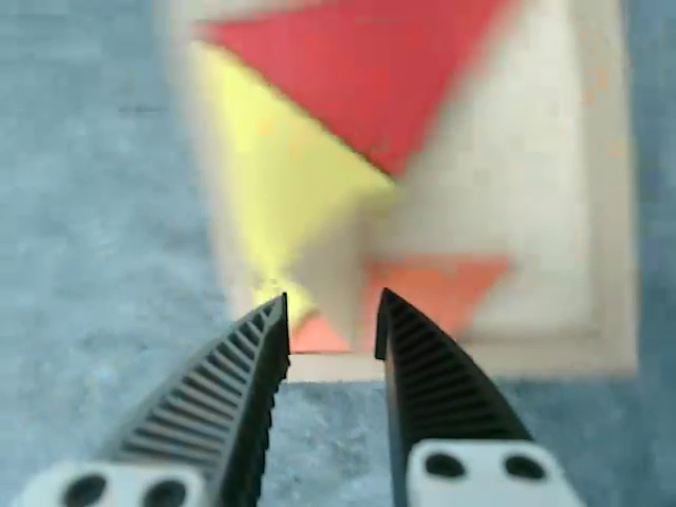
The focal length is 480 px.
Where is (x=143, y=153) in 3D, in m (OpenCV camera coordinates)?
(-0.064, -0.034, 0.159)

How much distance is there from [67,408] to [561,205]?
188mm

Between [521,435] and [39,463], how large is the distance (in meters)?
0.192

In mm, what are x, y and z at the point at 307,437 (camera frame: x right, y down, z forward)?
(-10, 65, 169)

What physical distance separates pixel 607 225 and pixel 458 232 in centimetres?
4.0

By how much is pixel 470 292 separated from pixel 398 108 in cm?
5.9

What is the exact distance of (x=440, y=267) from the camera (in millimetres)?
147

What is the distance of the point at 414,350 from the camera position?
0.348ft

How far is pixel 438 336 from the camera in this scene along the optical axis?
0.111 m

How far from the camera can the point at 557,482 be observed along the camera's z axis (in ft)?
0.235

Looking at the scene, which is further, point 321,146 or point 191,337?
point 191,337

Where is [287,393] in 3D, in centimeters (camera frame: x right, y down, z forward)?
(-1.7, 4.9, 16.8)

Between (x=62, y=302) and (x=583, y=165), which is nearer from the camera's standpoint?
(x=583, y=165)

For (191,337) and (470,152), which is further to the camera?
(191,337)

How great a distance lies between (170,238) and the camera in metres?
0.163

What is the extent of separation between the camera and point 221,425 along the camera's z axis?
0.084 meters

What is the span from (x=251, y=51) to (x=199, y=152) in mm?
37

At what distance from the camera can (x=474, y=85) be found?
0.135 meters

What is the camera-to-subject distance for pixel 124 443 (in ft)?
0.261

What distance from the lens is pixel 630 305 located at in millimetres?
137
